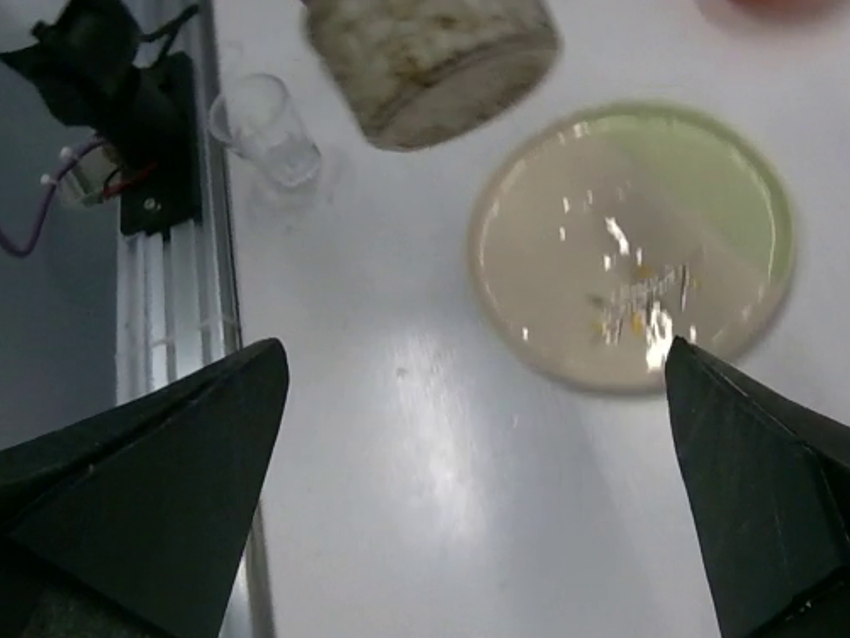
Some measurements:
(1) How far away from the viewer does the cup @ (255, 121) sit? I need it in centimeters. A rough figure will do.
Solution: 51 cm.
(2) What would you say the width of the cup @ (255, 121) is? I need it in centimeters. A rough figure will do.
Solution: 5 cm.
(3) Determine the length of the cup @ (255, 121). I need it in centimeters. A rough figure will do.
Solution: 9 cm.
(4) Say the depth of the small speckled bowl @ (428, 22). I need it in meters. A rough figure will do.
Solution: 0.17 m.
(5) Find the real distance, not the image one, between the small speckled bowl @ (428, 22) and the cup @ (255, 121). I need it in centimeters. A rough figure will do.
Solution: 38 cm.
